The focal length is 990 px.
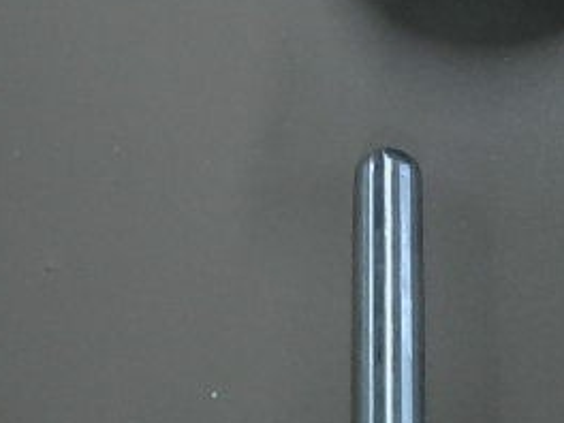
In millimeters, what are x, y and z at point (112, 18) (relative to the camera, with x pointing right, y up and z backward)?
(-67, 77, -402)

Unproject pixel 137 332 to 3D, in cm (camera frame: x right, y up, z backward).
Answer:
(-5.2, -4.4, -37.8)

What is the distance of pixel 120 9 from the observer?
402 millimetres

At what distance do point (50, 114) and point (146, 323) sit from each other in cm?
9.2

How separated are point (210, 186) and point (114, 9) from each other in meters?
0.09

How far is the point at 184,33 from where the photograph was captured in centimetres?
39.4

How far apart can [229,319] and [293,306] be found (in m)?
0.02

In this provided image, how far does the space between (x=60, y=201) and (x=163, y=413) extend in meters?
0.09

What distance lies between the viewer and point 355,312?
34.7 cm

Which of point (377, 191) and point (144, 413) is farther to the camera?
point (144, 413)

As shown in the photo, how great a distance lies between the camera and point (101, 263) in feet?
1.26

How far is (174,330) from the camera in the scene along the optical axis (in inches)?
14.75

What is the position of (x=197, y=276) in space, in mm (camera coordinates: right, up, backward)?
(-30, -24, -376)

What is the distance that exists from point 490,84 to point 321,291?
0.325ft

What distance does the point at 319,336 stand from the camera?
362 mm

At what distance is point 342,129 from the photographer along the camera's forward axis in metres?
0.37

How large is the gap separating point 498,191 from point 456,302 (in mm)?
43

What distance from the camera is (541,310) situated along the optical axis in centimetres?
34.5

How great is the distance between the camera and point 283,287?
36.8 centimetres
